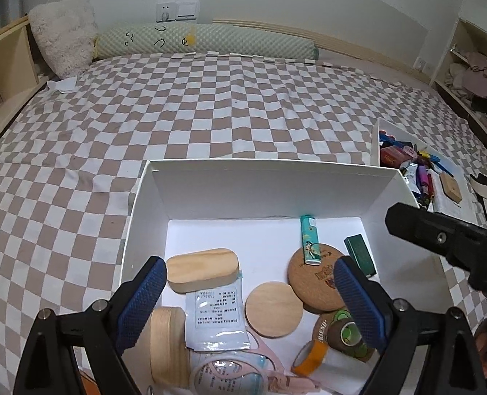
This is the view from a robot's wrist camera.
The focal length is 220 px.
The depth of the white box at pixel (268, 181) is 246 millimeters.
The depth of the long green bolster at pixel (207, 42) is 650 millimeters.
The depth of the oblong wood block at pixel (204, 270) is 231 millimeters.
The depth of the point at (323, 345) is 179 millimeters.
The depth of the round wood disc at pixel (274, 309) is 224 millimeters.
